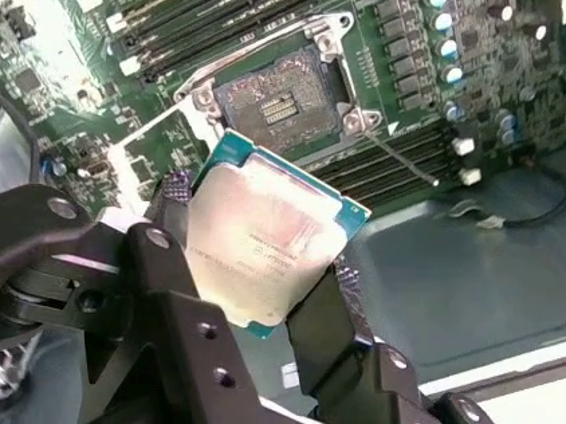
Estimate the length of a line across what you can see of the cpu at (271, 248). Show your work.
True size ≈ 4.2 cm
Edge pixels: (190, 199), (320, 277)
Size in pixels = √((320 − 190)² + (277 − 199)²) = 152 px
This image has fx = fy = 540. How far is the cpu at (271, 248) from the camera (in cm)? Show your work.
Depth = focal length × true size / size in pixels = 540 × 4.2 / 152 = 14.9 cm
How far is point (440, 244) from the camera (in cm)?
29.9
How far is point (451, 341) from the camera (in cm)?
24.1
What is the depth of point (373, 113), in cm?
29.9
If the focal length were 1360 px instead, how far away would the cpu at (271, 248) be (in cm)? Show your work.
Depth = focal length × true size / size in pixels = 1360 × 4.2 / 152 = 37.6 cm
